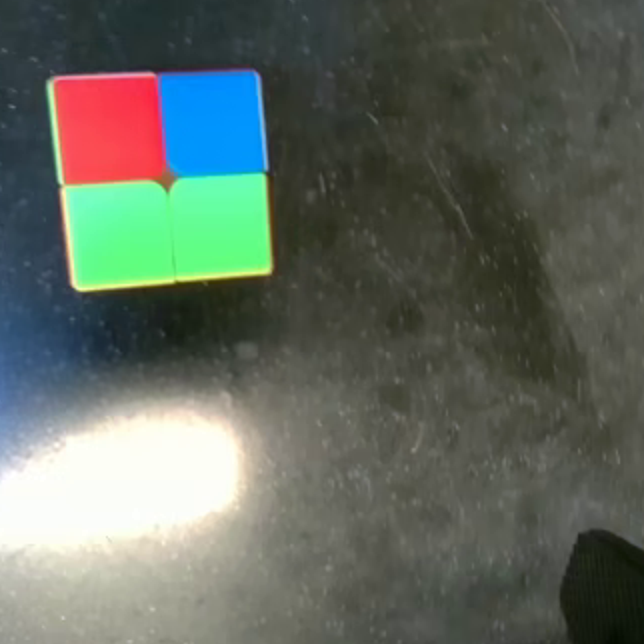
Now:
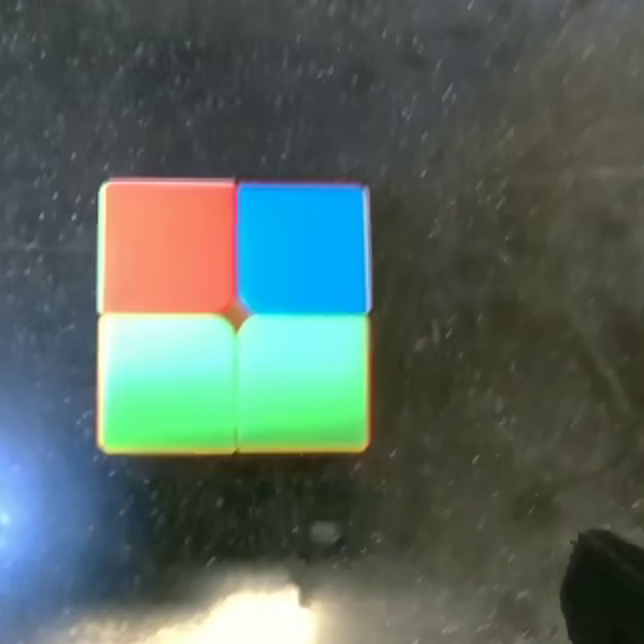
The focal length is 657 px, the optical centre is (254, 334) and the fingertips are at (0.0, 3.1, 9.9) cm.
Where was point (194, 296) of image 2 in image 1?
[132, 167]
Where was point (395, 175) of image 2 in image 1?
[283, 54]
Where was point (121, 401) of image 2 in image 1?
[84, 250]
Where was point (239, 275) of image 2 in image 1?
[165, 148]
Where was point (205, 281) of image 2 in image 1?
[139, 154]
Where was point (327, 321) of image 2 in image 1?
[235, 179]
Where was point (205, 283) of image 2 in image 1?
[139, 156]
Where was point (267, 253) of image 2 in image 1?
[185, 129]
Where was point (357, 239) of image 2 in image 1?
[253, 113]
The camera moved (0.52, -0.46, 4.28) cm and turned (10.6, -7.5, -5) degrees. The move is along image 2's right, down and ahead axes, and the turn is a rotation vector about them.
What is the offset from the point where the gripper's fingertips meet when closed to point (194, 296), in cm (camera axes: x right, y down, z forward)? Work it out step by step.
Match in image 1: (132, 167)
Lens distortion: small
Without the rotation = (132, 167) rotated by (-10.6, 7.5, 5) degrees = (231, 288)
Parallax in x = 231 - 194 = 37 px
Pixels from centre = 231 - 254 = -23 px
Depth = (focal length * move right - pixels from centre * move ahead) / parallax = (657 * 0.52 - (-23) * 4.28) / 37 = (341.64 - (-98.44)) / 37 = 440.08 / 37 = 11.9 cm
Right of the camera = (x - centre x) * depth / focal length = (194 - 254) * 11.9 / 657 = -1.1 cm
Down from the camera = (y - centre y) * depth / focal length = (296 - 334) * 11.9 / 657 = -0.7 cm
From the fingertips = (right, down, depth) - fingertips = (-1.1, -0.7, 11.9) - (0.0, 3.1, 9.9) = (-1.1, -3.8, 2.0) cm
Between the fingers? no
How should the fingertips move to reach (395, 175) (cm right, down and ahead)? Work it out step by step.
Match in image 1: (283, 54)
Lens distortion: small
Without the rotation = (283, 54) rotated by (-10.6, 7.5, 5) degrees = (384, 192)
Parallax in y = 192 - 175 = 17 px
Pixels from centre = 192 - 334 = -142 px
Depth = (focal length * move down - pixels from centre * move ahead) / parallax = (657 * (-0.46) - (-142) * 4.28) / 17 = (-302.22 - (-607.76)) / 17 = 305.54 / 17 = 18.0 cm
Right of the camera = (x - centre x) * depth / focal length = (395 - 254) * 18.0 / 657 = 3.9 cm
Down from the camera = (y - centre y) * depth / focal length = (175 - 334) * 18.0 / 657 = -4.4 cm
From the fingertips = (right, down, depth) - fingertips = (3.9, -4.4, 18.0) - (0.0, 3.1, 9.9) = (3.9, -7.5, 8.1) cm
Between the fingers? no
